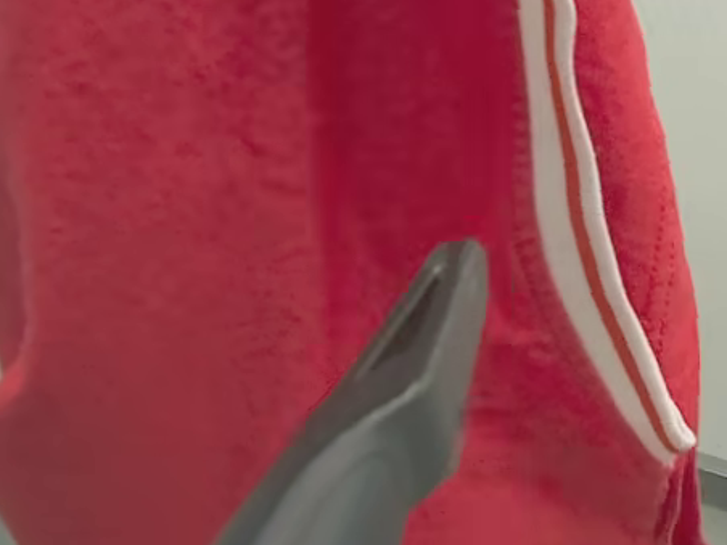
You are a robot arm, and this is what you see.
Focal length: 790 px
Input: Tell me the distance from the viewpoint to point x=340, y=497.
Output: 7.9 centimeters
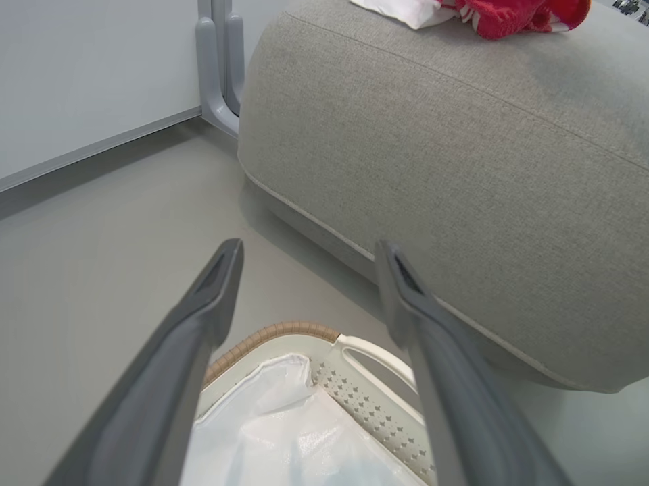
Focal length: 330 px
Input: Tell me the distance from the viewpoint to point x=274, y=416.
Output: 34.1 centimeters
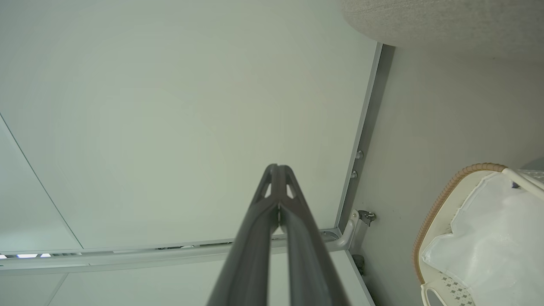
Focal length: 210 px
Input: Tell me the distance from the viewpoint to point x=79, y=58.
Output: 60.5 centimeters
